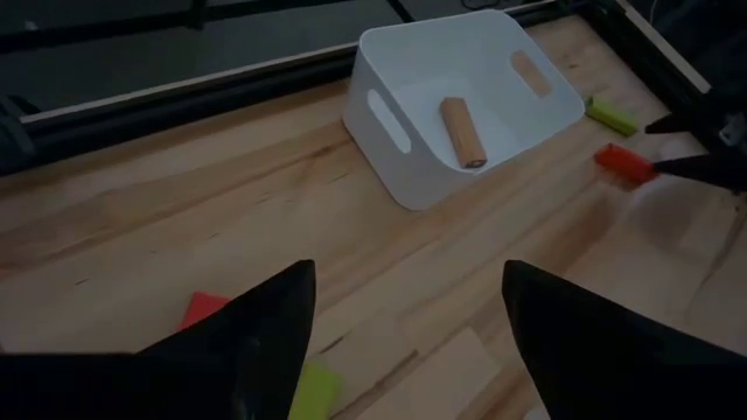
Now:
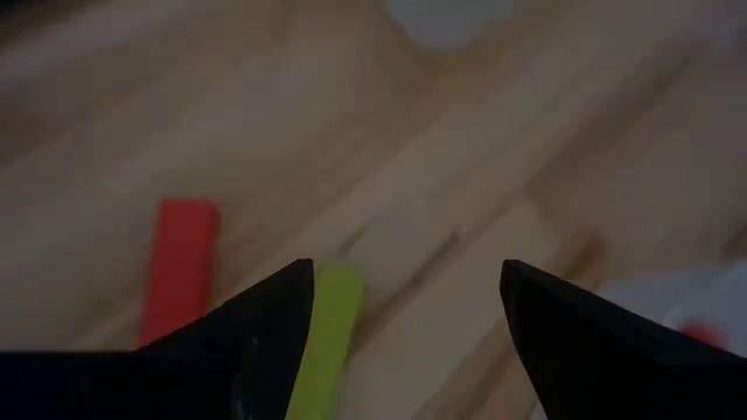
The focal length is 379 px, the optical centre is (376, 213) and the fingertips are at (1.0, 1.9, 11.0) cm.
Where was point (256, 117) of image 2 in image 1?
[275, 241]
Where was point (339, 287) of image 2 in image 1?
[319, 380]
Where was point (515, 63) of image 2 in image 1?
[469, 225]
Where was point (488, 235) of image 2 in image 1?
[440, 356]
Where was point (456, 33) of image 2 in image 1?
[428, 200]
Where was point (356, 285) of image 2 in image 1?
[332, 379]
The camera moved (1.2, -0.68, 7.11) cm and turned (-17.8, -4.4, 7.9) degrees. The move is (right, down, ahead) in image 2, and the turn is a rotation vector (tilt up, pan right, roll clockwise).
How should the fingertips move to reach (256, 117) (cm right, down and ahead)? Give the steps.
Match in image 1: (275, 241)
Lens distortion: small
With the camera's turn undone = (275, 241) rotated by (17.8, 4.4, -7.9) degrees = (301, 134)
Disparity in x = 301 - 256 = 45 px
Pixels from centre = 301 - 376 = -75 px
Depth = (focal length * move right - pixels from centre * move ahead) / disparity = (379 * 1.2 - (-75) * 7.11) / 45 = (454.8 - (-533.25)) / 45 = 988.05 / 45 = 22.0 cm
Right of the camera = (x - centre x) * depth / focal length = (256 - 376) * 22.0 / 379 = -7.0 cm
Down from the camera = (y - centre y) * depth / focal length = (117 - 213) * 22.0 / 379 = -5.6 cm
From the fingertips = (right, down, depth) - fingertips = (-7.0, -5.6, 22.0) - (1.0, 1.9, 11.0) = (-8.0, -7.5, 11.0) cm
Between the fingers? no
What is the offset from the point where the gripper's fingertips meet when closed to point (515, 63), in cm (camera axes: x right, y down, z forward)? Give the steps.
Match in image 1: (469, 225)
Lens distortion: small
With the camera's turn undone = (469, 225) rotated by (17.8, 4.4, -7.9) degrees = (498, 87)
Disparity in y = 87 - 63 = 24 px
Pixels from centre = 87 - 213 = -126 px
Depth = (focal length * move down - pixels from centre * move ahead) / disparity = (379 * (-0.68) - (-126) * 7.11) / 24 = (-257.72 - (-895.86)) / 24 = 638.14 / 24 = 26.6 cm
Right of the camera = (x - centre x) * depth / focal length = (515 - 376) * 26.6 / 379 = 9.8 cm
Down from the camera = (y - centre y) * depth / focal length = (63 - 213) * 26.6 / 379 = -10.5 cm
From the fingertips = (right, down, depth) - fingertips = (9.8, -10.5, 26.6) - (1.0, 1.9, 11.0) = (8.8, -12.4, 15.6) cm
Between the fingers? no
